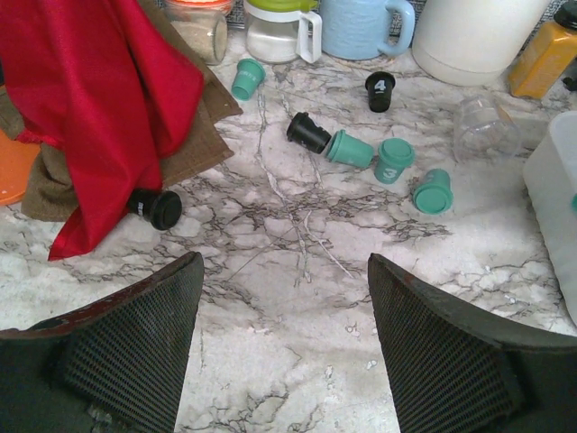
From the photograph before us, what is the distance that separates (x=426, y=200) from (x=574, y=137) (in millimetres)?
197

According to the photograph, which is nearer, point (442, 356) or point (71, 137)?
point (442, 356)

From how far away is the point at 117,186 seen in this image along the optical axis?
0.965 ft

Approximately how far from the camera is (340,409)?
256 mm

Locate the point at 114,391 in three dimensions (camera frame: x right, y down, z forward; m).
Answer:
(-0.037, 0.037, 0.074)

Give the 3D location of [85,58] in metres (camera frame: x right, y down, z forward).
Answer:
(-0.155, -0.122, 0.266)

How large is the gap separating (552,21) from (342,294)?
0.41 metres

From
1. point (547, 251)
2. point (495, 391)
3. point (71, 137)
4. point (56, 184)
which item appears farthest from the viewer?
point (547, 251)

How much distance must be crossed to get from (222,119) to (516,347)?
0.40 m

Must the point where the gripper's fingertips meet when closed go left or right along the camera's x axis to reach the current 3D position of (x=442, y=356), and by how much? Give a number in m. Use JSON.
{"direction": "right", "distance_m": 0.041}

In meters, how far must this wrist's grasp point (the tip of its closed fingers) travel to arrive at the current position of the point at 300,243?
0.18

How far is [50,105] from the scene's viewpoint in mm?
332

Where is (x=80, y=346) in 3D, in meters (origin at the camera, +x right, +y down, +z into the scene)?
(-0.036, 0.023, 0.061)

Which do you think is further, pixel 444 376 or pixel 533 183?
pixel 533 183

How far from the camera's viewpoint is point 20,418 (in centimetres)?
5.2

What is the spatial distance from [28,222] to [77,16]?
18.4cm

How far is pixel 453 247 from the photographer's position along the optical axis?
33.6 cm

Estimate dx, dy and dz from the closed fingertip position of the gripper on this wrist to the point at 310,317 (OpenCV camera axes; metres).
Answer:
(0.025, 0.064, 0.142)

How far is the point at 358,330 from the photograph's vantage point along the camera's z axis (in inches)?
11.35

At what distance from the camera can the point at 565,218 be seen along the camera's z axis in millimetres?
308

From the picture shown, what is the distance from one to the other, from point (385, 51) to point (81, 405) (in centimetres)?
49.9

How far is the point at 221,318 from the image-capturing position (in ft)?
0.94

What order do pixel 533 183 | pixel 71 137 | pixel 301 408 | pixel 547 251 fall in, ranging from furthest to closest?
pixel 533 183 > pixel 547 251 > pixel 71 137 > pixel 301 408

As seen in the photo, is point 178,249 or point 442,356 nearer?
point 442,356

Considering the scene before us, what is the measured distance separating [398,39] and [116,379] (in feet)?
1.74

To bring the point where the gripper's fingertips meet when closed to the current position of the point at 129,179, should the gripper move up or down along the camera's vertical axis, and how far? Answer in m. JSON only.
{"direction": "up", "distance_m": 0.051}

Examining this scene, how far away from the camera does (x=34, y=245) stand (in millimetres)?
308
